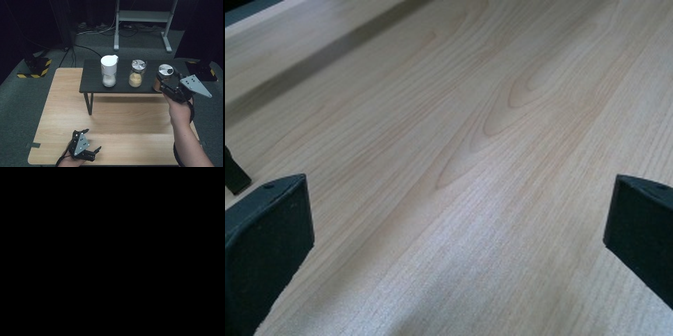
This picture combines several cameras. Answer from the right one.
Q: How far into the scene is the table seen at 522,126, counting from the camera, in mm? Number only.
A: 180
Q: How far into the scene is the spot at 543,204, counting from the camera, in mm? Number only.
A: 142
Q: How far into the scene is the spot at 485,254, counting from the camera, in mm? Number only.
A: 128
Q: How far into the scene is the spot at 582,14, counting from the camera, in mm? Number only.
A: 268
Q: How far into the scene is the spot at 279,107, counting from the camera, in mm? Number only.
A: 235
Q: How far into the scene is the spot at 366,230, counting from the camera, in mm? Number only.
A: 143
